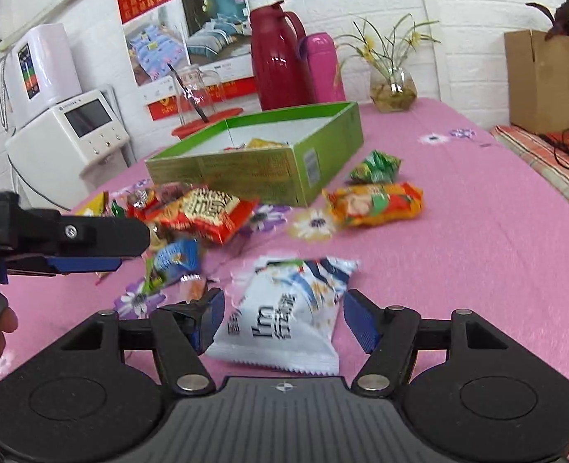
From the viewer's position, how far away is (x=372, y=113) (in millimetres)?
619

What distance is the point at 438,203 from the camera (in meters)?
0.271

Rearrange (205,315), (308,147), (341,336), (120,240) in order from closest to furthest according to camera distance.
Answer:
(205,315) < (120,240) < (341,336) < (308,147)

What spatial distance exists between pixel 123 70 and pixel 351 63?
2.236ft

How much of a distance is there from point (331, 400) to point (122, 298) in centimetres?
27.2

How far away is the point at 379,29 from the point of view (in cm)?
60.2

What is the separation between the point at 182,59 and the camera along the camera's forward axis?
71.5 centimetres

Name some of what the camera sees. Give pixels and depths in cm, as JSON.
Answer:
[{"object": "red-and-orange printed bag", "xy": [205, 213], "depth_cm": 28.5}, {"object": "pink flower-patterned tablecloth", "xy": [469, 262], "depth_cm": 19.6}, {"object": "orange bag", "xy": [375, 202], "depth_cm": 25.3}]

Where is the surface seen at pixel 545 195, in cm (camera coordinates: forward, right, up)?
(22.6, 26.4, 3.3)

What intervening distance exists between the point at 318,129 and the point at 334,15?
0.500m

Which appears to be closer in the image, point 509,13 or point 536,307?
point 536,307

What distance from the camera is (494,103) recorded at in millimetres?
623

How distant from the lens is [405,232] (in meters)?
0.248

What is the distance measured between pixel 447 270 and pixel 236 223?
185 millimetres

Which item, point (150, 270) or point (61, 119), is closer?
point (150, 270)

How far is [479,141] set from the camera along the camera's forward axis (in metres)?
0.368

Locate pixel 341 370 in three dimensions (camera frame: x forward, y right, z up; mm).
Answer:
(147, 29, -73)

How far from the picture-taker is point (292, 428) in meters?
0.046
